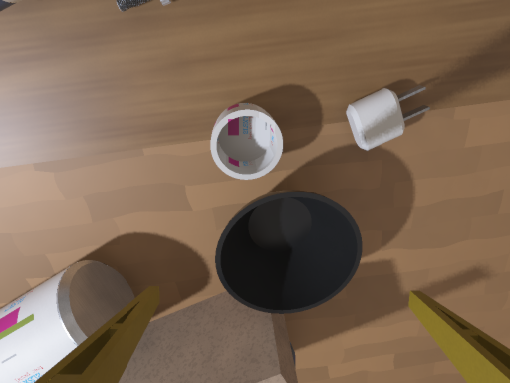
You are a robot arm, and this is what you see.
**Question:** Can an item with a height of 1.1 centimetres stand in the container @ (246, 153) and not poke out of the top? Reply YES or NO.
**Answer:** YES.

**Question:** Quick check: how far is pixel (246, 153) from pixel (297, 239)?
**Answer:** Approx. 7.7 centimetres.

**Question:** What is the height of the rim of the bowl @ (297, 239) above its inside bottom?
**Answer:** Approx. 3.8 centimetres.

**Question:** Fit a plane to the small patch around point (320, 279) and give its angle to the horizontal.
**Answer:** Approx. 66 degrees.

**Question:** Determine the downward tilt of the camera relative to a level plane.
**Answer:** Approx. 64 degrees.

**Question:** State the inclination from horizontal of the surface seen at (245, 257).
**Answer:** Approx. 60 degrees.

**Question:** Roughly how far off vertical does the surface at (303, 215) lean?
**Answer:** Approx. 89 degrees.

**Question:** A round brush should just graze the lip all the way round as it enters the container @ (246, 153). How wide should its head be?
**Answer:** Approx. 3.4 centimetres.

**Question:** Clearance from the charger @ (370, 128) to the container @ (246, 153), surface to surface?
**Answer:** Approx. 4.3 centimetres.

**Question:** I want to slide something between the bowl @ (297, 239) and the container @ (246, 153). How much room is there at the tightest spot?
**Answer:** Approx. 1.1 centimetres.

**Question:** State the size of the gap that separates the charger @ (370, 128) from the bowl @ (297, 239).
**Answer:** Approx. 3.9 centimetres.

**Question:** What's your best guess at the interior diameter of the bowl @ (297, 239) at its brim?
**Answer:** Approx. 8.3 centimetres.

